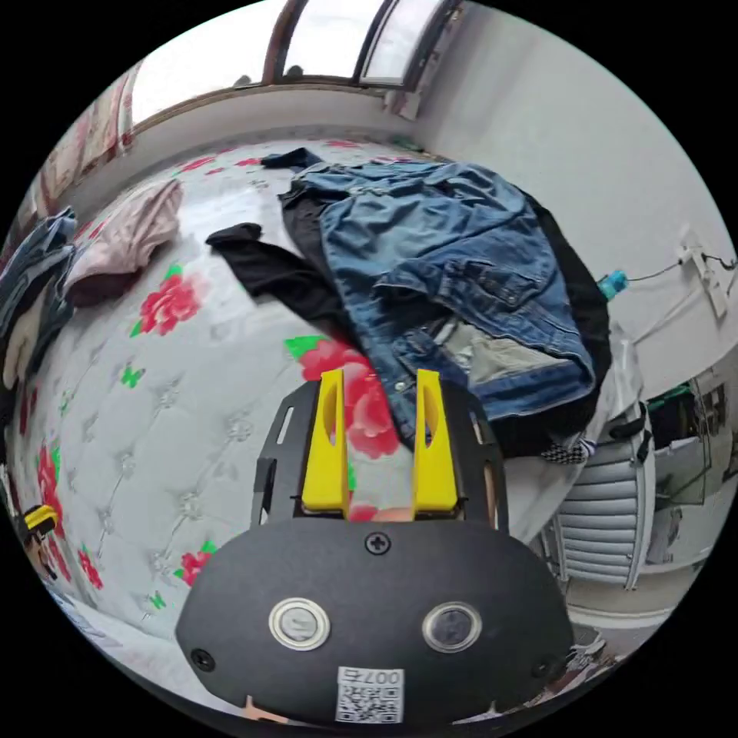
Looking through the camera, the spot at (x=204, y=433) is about 258 millimeters away.
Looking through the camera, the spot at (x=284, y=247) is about 424 millimeters away.
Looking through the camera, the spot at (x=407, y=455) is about 310 millimeters away.
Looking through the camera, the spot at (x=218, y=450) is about 255 millimeters away.
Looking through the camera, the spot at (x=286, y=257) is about 400 millimeters away.
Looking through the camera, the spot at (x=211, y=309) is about 331 millimeters away.
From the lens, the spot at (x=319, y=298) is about 383 millimeters away.
